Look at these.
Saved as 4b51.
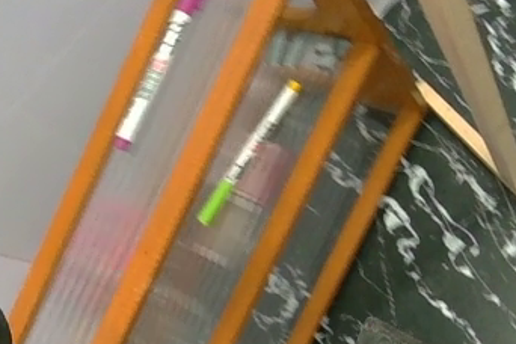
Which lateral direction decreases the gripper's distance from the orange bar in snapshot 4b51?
Right.
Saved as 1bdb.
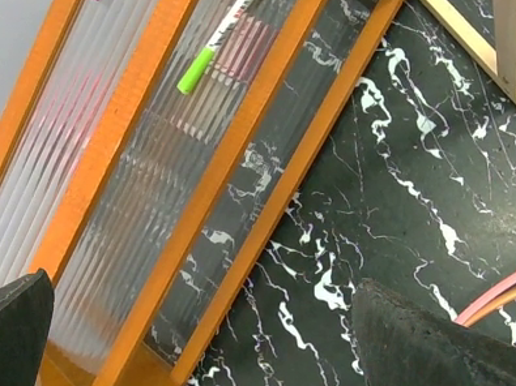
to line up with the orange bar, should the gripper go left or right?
Left.
